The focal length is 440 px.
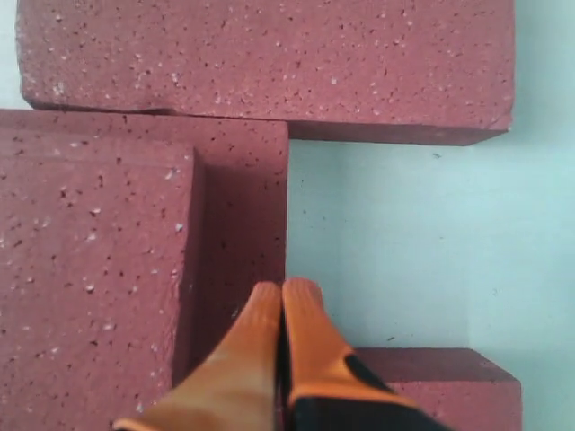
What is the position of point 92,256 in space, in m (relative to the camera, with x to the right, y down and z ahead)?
(-0.063, 0.020, 0.146)

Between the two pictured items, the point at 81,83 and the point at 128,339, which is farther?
the point at 81,83

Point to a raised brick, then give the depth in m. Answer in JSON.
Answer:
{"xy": [91, 268], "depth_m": 0.146}

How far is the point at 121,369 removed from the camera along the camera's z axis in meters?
0.145

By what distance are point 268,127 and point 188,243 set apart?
0.244 feet

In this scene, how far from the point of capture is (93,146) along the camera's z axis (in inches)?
5.86

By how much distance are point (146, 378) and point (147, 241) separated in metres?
0.044

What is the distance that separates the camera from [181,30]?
0.205 metres

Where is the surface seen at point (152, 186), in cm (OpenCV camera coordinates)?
(-4.5, -0.3, 14.9)

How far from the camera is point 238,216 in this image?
0.659ft

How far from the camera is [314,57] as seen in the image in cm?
20.9

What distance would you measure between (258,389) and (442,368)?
18.2 centimetres

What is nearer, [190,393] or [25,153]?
[190,393]

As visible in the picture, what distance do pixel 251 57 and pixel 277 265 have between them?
0.097 m

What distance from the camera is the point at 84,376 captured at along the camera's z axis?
14.4 cm

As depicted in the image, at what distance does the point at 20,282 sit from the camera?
14.4cm

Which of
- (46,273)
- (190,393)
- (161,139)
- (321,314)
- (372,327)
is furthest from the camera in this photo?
(372,327)

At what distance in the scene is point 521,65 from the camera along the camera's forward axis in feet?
0.890
